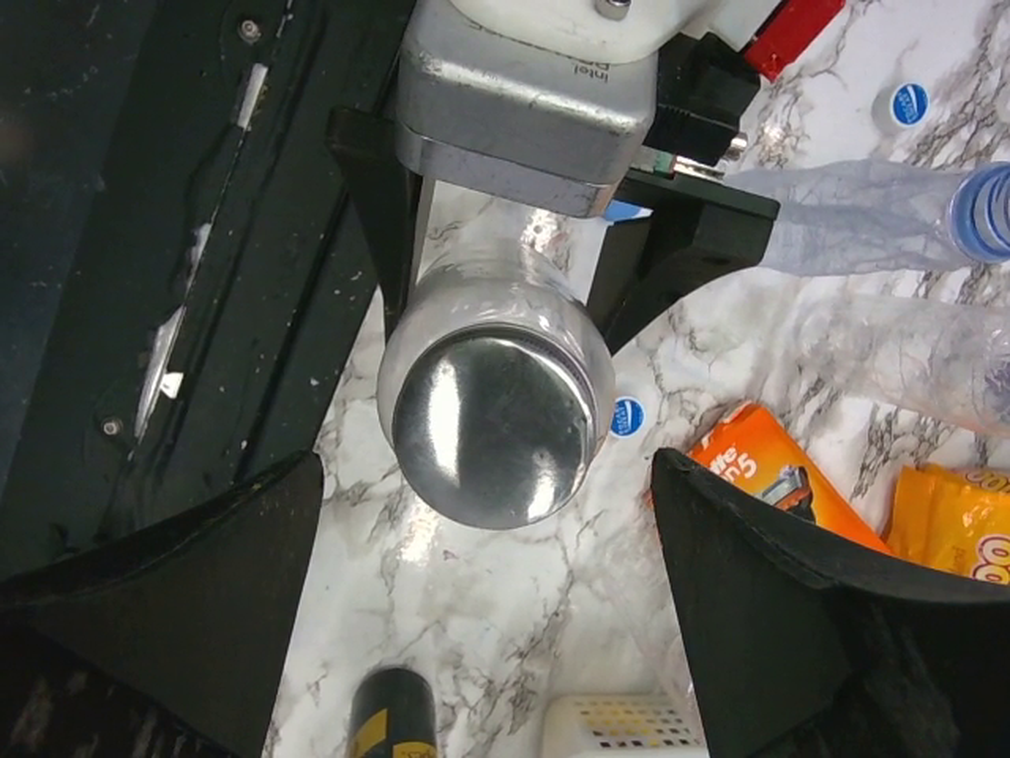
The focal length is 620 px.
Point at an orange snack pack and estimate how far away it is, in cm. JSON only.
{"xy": [748, 449], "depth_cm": 41.5}
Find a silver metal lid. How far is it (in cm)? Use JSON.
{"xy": [493, 417], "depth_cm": 15.6}
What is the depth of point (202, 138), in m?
0.345
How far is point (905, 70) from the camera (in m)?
0.401
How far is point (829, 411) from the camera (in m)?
0.443
